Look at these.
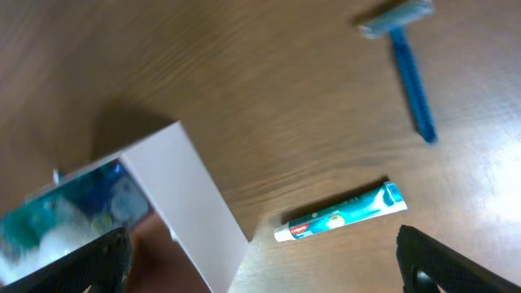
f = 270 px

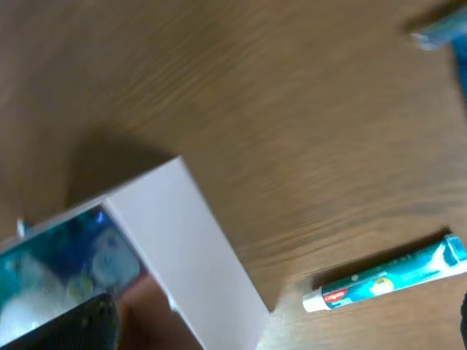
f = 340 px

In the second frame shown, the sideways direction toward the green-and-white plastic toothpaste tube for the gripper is right.
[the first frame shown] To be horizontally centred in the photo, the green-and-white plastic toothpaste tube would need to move left.
